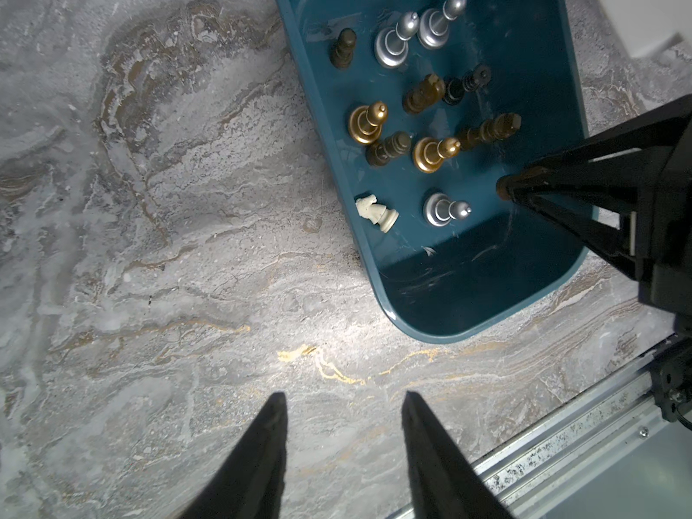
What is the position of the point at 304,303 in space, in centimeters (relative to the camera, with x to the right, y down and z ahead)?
(-3.1, 3.0, 21.7)

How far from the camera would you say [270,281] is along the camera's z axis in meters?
0.208

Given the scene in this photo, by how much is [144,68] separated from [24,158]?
3.27 inches

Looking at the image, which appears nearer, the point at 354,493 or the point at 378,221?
the point at 378,221

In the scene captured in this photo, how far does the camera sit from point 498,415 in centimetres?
27.6

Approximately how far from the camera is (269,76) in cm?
18.9

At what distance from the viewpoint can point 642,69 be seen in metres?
0.261

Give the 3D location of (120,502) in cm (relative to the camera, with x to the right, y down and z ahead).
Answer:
(-15.3, 15.5, 20.6)

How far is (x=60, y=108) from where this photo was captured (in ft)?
0.542

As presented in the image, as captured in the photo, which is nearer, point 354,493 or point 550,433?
point 354,493

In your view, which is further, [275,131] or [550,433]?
[550,433]

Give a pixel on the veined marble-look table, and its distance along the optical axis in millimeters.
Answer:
[118, 225], 181 millimeters

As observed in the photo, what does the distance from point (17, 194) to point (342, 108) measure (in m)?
0.201

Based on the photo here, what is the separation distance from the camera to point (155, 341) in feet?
0.642

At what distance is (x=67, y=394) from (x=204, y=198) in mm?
144

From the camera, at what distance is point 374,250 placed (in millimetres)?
219

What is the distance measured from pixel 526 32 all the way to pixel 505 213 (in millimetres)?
120

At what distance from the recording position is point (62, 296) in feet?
0.589
